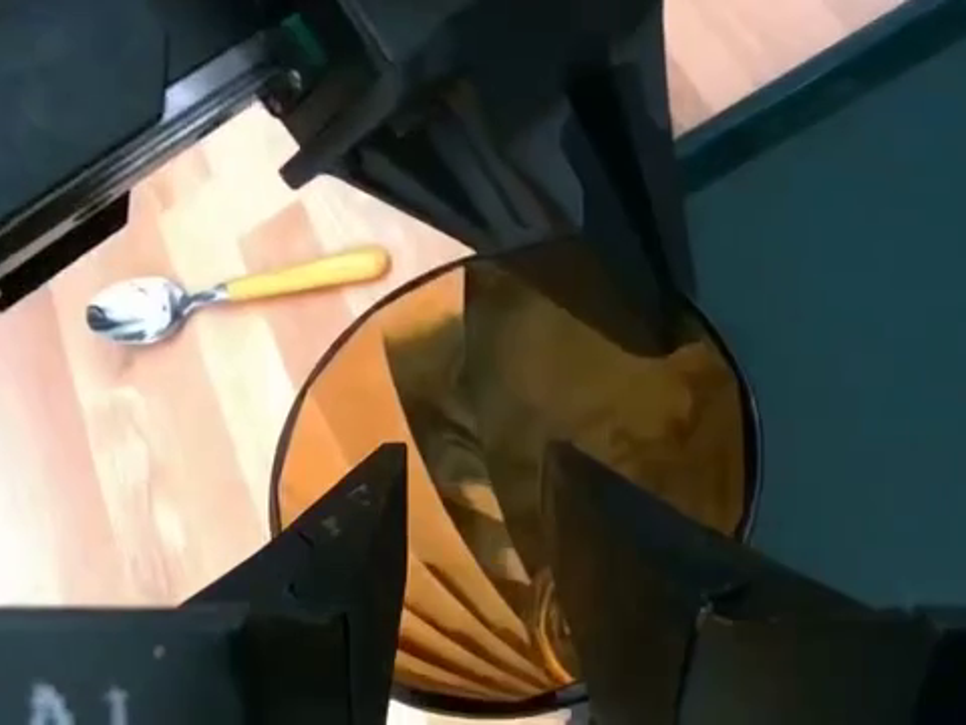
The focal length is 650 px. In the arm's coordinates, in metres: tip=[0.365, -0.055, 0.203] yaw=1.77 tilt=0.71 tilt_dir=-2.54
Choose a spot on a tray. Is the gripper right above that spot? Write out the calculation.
Tray: pixel (894, 262)
Spot straight below the gripper: (585, 535)
Error right in the image ≈ 0.139 m
Error up in the image ≈ 0.110 m
Image right, in the arm's axes = (cos(yaw), sin(yaw)) = (cos(1.77), sin(1.77)) = (-0.198, 0.980)
Image up, in the arm's axes = (-sin(yaw), cos(yaw)) = (-0.980, -0.198)
Move = error right * image right + error up * image up = 0.139 * (-0.198, 0.980) + 0.110 * (-0.980, -0.198) = (-0.135, 0.114) m
New position = tip + move = (0.365, -0.055) + (-0.135, 0.114) = (0.230, 0.059) m
Length of the move = sqrt((-0.135)^2 + 0.114^2) = 0.177 m
Lined up (within 0.02 m)? 0.177 >= 0.02, so no
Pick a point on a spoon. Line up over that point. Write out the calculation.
Spoon: pixel (234, 297)
Spot straight below the gripper: (585, 535)
Error right in the image ≈ -0.189 m
Error up in the image ≈ 0.138 m
Image right, in the arm's axes = (cos(yaw), sin(yaw)) = (cos(1.77), sin(1.77)) = (-0.198, 0.980)
Image up, in the arm's axes = (-sin(yaw), cos(yaw)) = (-0.980, -0.198)
Move = error right * image right + error up * image up = -0.189 * (-0.198, 0.980) + 0.138 * (-0.980, -0.198) = (-0.098, -0.213) m
New position = tip + move = (0.365, -0.055) + (-0.098, -0.213) = (0.267, -0.268) m
Length of the move = sqrt((-0.098)^2 + (-0.213)^2) = 0.234 m
Lined up to begin with (within 0.02 m)? 0.234 >= 0.02, so no
